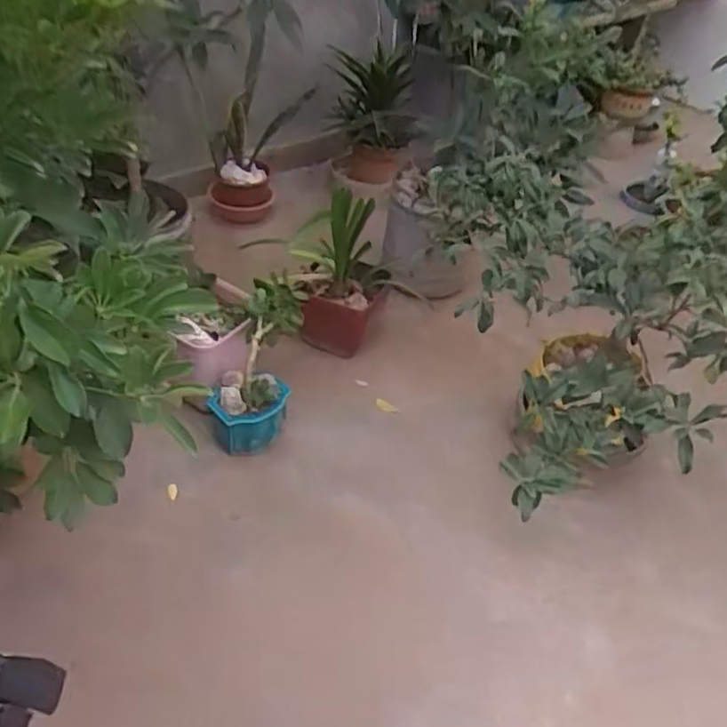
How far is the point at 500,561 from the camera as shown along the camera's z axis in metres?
1.578

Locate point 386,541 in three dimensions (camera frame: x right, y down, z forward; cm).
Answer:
(5.3, 41.3, 161.0)

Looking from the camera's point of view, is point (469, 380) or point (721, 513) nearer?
point (721, 513)

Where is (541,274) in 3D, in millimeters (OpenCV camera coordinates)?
(334, -167, 1300)

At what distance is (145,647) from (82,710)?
0.504 ft

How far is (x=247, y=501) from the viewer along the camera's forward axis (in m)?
1.646

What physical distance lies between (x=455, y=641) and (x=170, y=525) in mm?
672

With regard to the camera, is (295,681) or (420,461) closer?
(295,681)

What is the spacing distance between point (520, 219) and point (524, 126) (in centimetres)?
58.8

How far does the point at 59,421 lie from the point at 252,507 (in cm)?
104.8

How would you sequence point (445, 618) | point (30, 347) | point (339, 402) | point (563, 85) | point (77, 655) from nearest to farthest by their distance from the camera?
point (30, 347), point (77, 655), point (445, 618), point (563, 85), point (339, 402)

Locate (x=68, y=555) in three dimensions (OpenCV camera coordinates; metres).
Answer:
(-0.606, 0.396, 1.428)

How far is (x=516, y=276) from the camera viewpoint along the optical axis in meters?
1.228

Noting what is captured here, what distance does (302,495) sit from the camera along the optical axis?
1.682 m

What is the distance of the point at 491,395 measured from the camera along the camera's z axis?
195.5cm

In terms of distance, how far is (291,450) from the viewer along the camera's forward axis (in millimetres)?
1762

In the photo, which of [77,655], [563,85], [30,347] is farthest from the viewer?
[563,85]

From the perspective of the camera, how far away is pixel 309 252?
1.898m

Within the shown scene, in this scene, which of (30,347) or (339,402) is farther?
(339,402)

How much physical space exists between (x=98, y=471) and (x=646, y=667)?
119.3 cm

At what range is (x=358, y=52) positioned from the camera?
2.690 meters

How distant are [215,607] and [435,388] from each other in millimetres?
849

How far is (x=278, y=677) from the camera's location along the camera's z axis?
1383mm
